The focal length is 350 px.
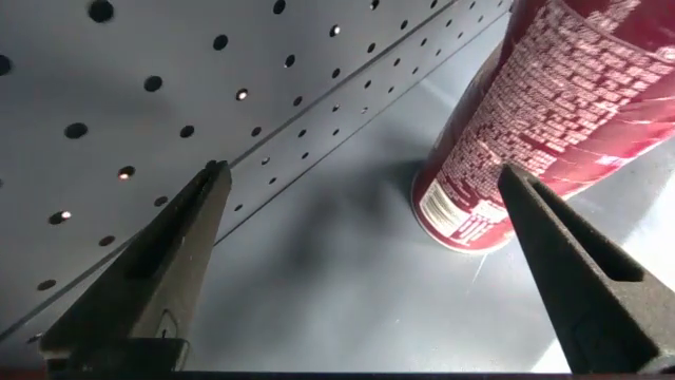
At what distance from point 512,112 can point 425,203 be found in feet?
0.276

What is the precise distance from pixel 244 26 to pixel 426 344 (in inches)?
6.49

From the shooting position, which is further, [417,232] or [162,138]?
[417,232]

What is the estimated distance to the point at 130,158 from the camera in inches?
4.67

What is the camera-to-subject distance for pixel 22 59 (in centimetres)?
7.8

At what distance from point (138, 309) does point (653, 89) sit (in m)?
0.126

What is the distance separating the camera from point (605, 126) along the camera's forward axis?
0.314 feet

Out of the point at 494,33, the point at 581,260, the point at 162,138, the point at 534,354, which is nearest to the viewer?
the point at 581,260

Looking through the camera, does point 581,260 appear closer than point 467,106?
Yes

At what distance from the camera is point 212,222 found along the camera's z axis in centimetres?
10.9

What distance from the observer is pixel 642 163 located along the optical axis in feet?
0.721

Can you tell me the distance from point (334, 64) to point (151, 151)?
0.091 meters

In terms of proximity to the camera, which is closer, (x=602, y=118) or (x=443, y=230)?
(x=602, y=118)

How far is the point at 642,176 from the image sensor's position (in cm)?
21.5

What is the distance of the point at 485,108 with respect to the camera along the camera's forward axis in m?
0.123

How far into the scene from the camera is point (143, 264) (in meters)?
0.082

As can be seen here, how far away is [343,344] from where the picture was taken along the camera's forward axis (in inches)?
6.93

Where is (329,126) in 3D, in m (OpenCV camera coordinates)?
(-0.004, -0.039, 0.201)

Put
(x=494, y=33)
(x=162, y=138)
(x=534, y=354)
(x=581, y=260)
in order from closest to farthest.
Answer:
(x=581, y=260)
(x=162, y=138)
(x=534, y=354)
(x=494, y=33)

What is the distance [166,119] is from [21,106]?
3.9 centimetres

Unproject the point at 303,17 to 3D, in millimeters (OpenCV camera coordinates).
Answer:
(-13, -67, 130)

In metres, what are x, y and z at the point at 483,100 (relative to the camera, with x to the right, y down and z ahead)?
(0.052, -0.033, 0.124)

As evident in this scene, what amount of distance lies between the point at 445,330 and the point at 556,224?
0.352ft
